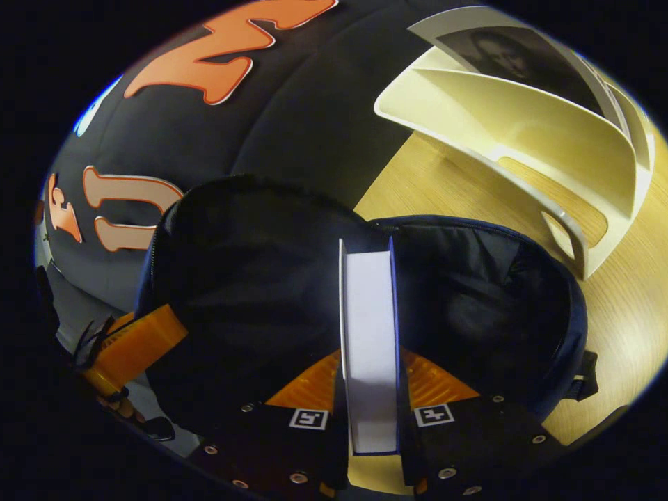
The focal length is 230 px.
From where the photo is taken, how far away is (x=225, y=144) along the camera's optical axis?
0.323 metres

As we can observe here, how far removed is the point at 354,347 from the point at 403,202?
12.90 inches

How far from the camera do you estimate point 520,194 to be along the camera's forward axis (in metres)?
0.091

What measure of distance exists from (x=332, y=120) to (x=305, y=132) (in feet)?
0.186

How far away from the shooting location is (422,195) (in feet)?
1.111

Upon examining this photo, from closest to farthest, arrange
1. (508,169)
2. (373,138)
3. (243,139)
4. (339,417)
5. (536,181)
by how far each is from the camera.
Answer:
(339,417) → (536,181) → (508,169) → (243,139) → (373,138)

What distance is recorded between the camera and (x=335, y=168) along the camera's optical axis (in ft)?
1.434

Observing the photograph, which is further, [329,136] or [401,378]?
[329,136]

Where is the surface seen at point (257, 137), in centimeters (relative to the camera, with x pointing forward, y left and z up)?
(33.5, 14.2, 22.8)

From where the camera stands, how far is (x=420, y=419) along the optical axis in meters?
0.053

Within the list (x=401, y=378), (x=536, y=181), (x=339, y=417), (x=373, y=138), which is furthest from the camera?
(x=373, y=138)

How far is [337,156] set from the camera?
16.43 inches

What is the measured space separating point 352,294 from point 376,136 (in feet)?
1.338

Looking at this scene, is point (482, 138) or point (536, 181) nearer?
point (536, 181)

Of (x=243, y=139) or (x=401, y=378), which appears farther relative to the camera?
(x=243, y=139)

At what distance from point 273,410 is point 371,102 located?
1.584 ft

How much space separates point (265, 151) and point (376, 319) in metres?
0.383

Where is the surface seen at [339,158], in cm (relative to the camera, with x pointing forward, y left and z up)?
(42.1, -0.8, 21.4)

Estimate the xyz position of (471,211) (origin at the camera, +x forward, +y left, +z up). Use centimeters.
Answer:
(24.1, -17.3, 5.8)

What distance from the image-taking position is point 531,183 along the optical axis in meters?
0.162

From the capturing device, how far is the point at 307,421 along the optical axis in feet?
0.189

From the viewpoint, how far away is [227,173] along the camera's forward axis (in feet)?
1.203

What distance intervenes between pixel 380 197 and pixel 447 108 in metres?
0.279
